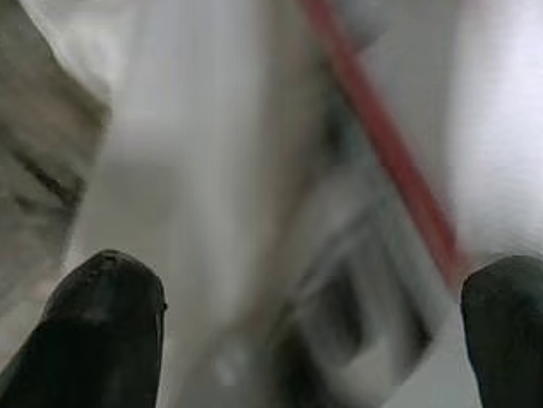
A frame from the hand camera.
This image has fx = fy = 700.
* **depth of the spot at x=96, y=324 (centimeters):** 8
* **the spot at x=28, y=357 depth (from camera) (centimeters):** 7
* **which nearer the spot at x=103, y=378 or the spot at x=489, y=362:** spot at x=103, y=378
* **camera depth of the spot at x=468, y=304 (centimeters):** 9
* **the spot at x=468, y=304 → the spot at x=96, y=324 length (centimeters):** 5
* **the spot at x=475, y=199 camera distance (centimeters):** 11
